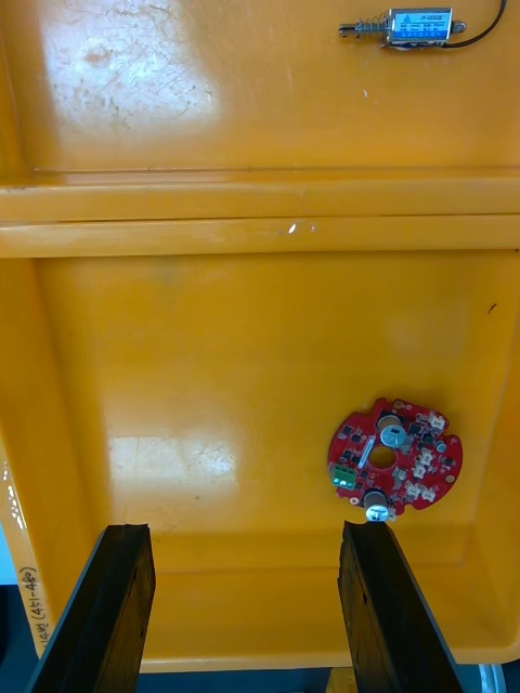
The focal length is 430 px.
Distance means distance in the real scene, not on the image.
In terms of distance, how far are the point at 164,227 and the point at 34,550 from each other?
209 mm

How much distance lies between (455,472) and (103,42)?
1.110ft

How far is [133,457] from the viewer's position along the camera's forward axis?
30.7 centimetres

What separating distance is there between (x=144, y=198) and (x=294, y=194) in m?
0.06

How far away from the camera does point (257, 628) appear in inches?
12.07

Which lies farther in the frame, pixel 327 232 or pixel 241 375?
pixel 241 375

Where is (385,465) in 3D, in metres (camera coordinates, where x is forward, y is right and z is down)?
(0.303, 0.097, 0.092)

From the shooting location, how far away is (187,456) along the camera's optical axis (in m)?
0.31

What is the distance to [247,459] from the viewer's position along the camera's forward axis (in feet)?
1.01

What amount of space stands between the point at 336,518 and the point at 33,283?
0.895 feet

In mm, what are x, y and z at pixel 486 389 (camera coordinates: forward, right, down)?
(289, 162, 37)

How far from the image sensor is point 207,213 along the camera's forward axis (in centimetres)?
18.5

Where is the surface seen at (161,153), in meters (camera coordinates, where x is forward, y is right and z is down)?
(0.234, -0.048, -0.101)

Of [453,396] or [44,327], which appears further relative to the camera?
[453,396]

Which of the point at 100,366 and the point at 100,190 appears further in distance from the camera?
the point at 100,366

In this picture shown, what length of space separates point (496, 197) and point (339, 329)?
11.6 centimetres

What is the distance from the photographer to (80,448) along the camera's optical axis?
0.30m

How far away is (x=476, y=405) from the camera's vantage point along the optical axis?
29.4 centimetres

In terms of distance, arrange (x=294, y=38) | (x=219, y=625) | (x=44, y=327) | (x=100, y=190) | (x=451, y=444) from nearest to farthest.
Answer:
1. (x=100, y=190)
2. (x=294, y=38)
3. (x=44, y=327)
4. (x=451, y=444)
5. (x=219, y=625)

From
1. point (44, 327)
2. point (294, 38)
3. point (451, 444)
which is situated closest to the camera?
point (294, 38)

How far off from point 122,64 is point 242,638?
372 millimetres

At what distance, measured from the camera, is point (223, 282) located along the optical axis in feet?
0.85

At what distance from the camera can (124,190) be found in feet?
0.59
